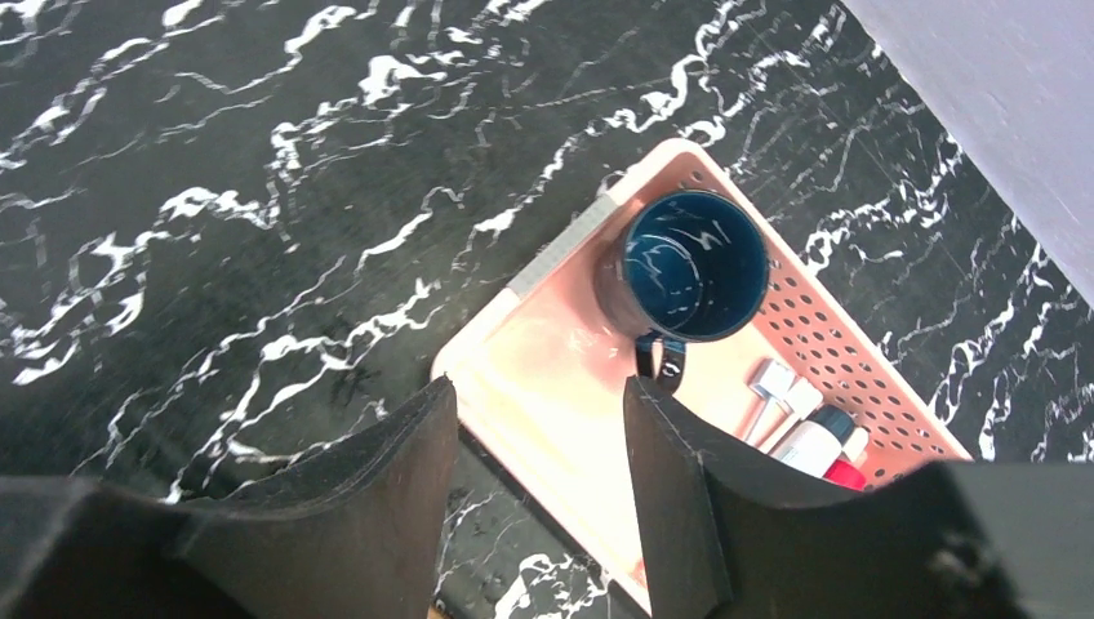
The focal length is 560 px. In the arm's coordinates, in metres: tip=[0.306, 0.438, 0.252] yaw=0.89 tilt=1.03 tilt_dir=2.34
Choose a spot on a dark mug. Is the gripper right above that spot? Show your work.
Dark mug: pixel (681, 270)
Spot straight below the gripper: (464, 391)
Offset right in the image ~ 0.153 m
Offset up in the image ~ 0.085 m
Image right, in the arm's axes = (cos(yaw), sin(yaw)) = (cos(0.89), sin(0.89)) = (0.629, 0.777)
Image up, in the arm's axes = (-sin(yaw), cos(yaw)) = (-0.777, 0.629)
Move = offset right * image right + offset up * image up = 0.153 * (0.629, 0.777) + 0.085 * (-0.777, 0.629) = (0.030, 0.172) m
Goal = tip + move = (0.306, 0.438) + (0.030, 0.172) = (0.336, 0.610) m
Distance to move = sqrt(0.030**2 + 0.172**2) = 0.175 m
Lined up (within 0.02 m)? 0.175 >= 0.02, so no
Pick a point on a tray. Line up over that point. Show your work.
Tray: pixel (537, 361)
Spot straight below the gripper: (464, 391)
Offset right in the image ~ 0.048 m
Offset up in the image ~ 0.020 m
Image right, in the arm's axes = (cos(yaw), sin(yaw)) = (cos(0.89), sin(0.89)) = (0.629, 0.777)
Image up, in the arm's axes = (-sin(yaw), cos(yaw)) = (-0.777, 0.629)
Move = offset right * image right + offset up * image up = 0.048 * (0.629, 0.777) + 0.020 * (-0.777, 0.629) = (0.015, 0.050) m
Goal = tip + move = (0.306, 0.438) + (0.015, 0.050) = (0.321, 0.488) m
Distance to move = sqrt(0.015**2 + 0.050**2) = 0.052 m
Lined up already (within 0.02 m)? 0.052 >= 0.02, so no
